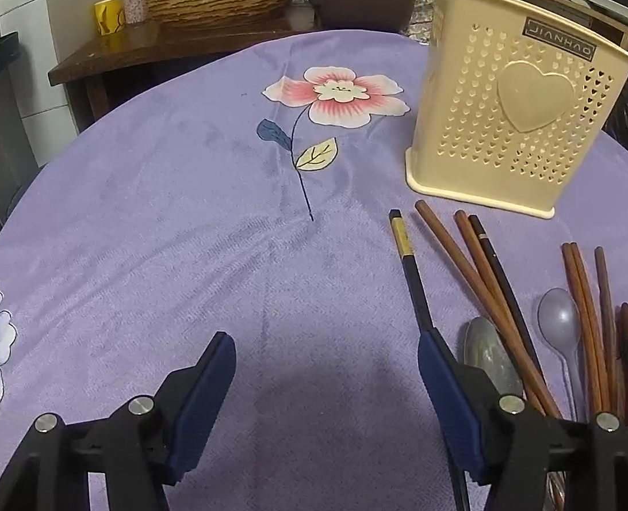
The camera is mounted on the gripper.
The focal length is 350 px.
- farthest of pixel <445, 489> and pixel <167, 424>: pixel <445, 489>
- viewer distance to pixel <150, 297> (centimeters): 18.4
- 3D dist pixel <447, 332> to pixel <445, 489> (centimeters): 8.4
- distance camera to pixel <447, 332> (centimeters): 17.7
